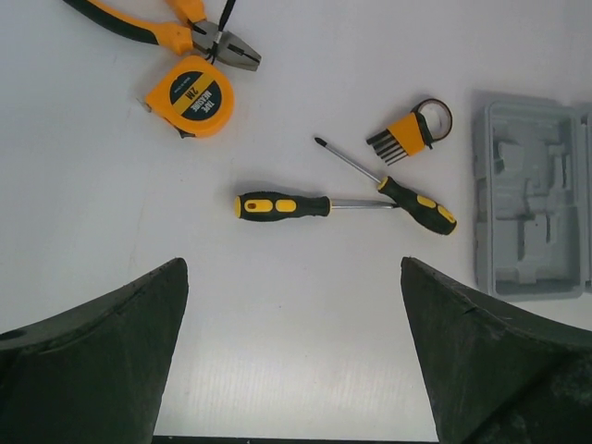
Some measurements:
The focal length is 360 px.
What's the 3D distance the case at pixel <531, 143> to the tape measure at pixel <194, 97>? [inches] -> 13.5 in
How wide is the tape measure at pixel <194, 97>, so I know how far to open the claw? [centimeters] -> 5.8 cm
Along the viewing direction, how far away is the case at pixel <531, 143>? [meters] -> 0.378 m
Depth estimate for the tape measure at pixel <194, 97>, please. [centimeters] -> 28.7 cm
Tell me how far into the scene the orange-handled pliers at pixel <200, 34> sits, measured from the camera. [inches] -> 11.6 in
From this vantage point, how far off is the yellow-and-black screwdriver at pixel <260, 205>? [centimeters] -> 29.2 cm
